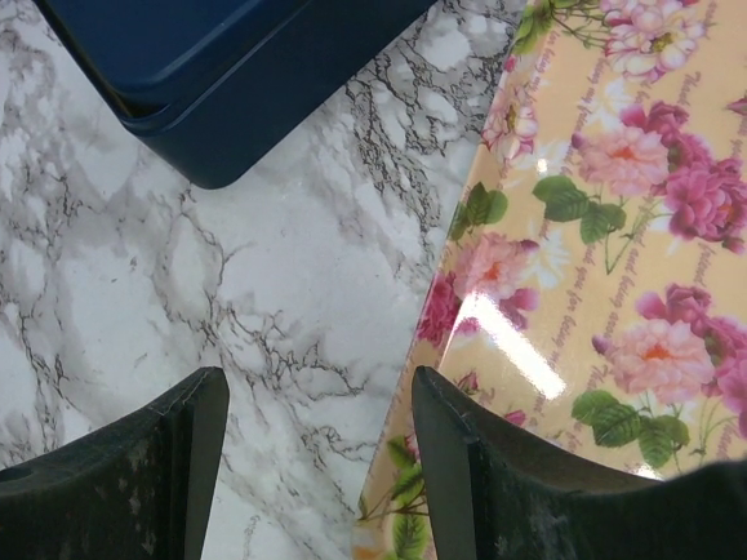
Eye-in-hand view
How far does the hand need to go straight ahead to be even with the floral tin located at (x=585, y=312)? Still 43 mm.
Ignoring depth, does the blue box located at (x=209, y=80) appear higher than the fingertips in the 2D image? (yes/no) Yes.
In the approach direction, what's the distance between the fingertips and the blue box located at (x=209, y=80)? Approx. 126 mm.
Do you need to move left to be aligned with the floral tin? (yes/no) No.
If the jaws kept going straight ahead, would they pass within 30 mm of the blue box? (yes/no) No.
